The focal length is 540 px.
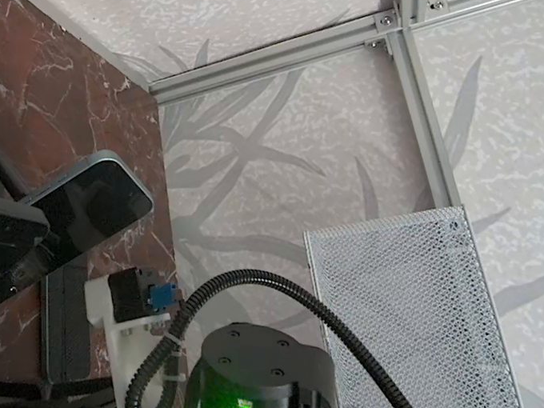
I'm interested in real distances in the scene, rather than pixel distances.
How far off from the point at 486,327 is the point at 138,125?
46.8 centimetres

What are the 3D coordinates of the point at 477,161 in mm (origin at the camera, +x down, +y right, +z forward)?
(-58, 251, 796)

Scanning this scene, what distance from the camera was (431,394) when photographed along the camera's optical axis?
2.451ft

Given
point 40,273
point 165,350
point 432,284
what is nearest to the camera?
point 165,350

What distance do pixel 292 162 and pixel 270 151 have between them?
0.117ft

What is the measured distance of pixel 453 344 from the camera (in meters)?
0.742

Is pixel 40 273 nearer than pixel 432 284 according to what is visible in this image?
Yes

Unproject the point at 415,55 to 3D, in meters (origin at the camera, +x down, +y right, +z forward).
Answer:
(-0.192, 0.185, 0.795)

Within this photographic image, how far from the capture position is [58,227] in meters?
0.331

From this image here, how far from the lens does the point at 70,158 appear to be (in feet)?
1.787

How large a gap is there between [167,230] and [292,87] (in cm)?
28.0

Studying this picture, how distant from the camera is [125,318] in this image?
349 mm

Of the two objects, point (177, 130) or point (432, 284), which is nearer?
point (432, 284)

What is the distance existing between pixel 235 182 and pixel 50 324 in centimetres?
43.9

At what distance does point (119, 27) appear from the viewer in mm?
687

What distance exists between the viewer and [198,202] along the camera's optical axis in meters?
0.861

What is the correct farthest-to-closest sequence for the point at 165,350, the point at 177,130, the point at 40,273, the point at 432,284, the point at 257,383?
1. the point at 177,130
2. the point at 432,284
3. the point at 40,273
4. the point at 165,350
5. the point at 257,383

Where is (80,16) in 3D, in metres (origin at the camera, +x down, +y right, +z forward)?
(-0.224, -0.242, 0.638)

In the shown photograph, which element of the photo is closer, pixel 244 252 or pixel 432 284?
pixel 432 284

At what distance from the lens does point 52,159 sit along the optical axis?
1.670 ft

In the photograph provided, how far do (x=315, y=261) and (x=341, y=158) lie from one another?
175 millimetres

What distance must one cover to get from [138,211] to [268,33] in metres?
0.521

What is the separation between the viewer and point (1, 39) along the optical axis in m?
0.450
